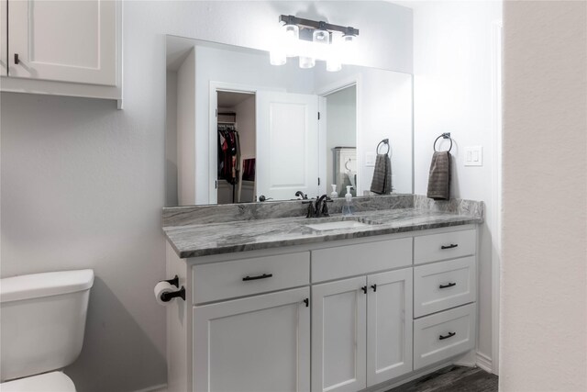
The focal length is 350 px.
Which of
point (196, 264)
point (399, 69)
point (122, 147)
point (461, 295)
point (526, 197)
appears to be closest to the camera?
point (526, 197)

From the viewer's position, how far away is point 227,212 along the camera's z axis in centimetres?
200

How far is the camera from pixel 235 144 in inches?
80.6

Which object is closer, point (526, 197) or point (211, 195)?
point (526, 197)

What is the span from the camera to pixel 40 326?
55.9 inches

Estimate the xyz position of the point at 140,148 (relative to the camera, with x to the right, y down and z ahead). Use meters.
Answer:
(-0.78, -0.24, 1.80)

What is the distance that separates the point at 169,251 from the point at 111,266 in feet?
0.93

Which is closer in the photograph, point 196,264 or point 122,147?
point 196,264

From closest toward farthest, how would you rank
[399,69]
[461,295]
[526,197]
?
[526,197] → [461,295] → [399,69]

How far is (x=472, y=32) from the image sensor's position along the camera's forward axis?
2.22 m

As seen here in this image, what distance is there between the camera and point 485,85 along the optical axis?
2.15 metres

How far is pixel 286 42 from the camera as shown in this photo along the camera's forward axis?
2.19 metres

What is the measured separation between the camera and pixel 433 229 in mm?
1977

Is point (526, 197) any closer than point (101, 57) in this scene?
Yes

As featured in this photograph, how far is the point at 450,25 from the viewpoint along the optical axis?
2.37 meters

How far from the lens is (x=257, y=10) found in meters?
2.08

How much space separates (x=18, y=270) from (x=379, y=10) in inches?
104

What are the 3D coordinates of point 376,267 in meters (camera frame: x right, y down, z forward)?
(0.42, 0.36, 1.79)

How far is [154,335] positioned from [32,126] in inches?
45.6

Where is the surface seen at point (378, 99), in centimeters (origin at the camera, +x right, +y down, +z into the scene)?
(61, -70, 257)

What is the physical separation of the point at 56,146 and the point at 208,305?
1038 mm

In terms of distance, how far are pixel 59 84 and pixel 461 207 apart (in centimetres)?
228

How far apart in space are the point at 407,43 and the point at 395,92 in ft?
1.25
